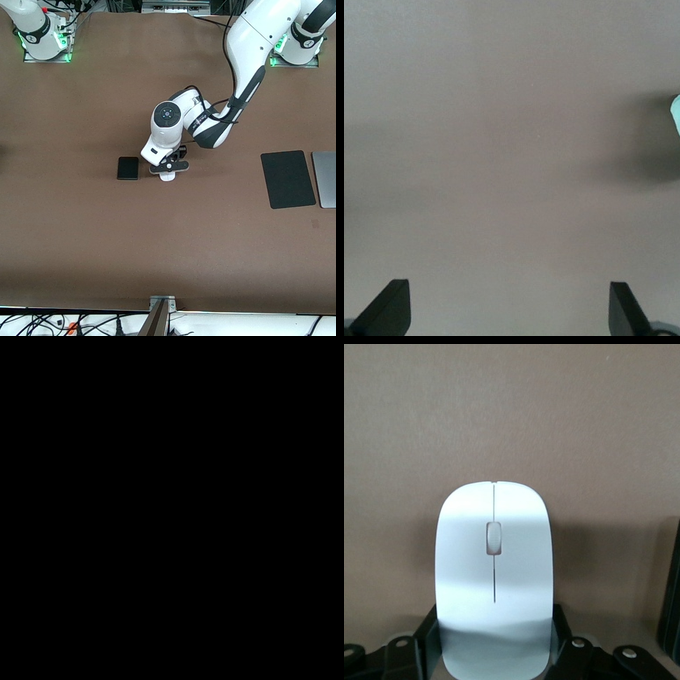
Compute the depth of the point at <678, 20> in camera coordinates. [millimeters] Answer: Measured from the camera, the point at <678, 20> is 402 millimeters away.
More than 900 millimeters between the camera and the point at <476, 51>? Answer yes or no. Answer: No.
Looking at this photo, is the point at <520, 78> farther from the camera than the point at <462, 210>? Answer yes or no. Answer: No.
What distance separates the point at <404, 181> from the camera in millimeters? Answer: Relative to the camera, the point at <404, 181> sits at a depth of 506 millimeters.
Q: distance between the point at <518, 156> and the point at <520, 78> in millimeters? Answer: Between the point at <518, 156> and the point at <520, 78>, the distance is 107 millimeters.
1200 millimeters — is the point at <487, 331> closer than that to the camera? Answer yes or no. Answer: Yes.
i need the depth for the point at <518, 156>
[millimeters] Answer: The distance from the camera to the point at <518, 156> is 480 millimeters.
